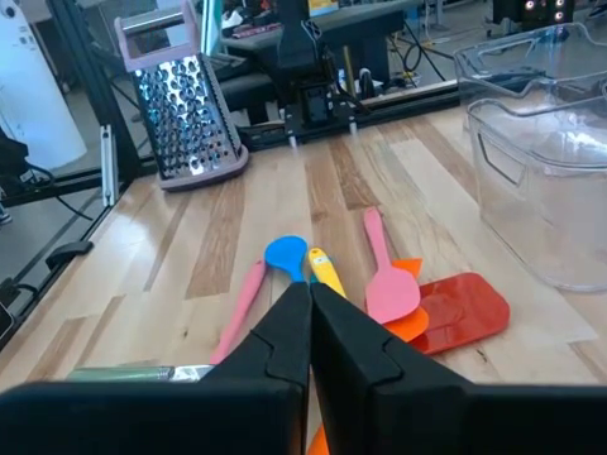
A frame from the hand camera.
<question>How far away from the fingertips is the pink plastic spatula seen at (392, 290) in cm? Tell me briefly.</question>
<answer>I'd put it at 21.2 centimetres.</answer>
<question>Tell me whether the handle seen at (252, 283) sits left of the fingers. Answer yes or no.</question>
<answer>yes</answer>
<question>Along the tool's pointing axis, how far past the tip is the handle seen at (252, 283) in cm? Tell me briefly.</question>
<answer>25.2 centimetres from the fingertips.</answer>
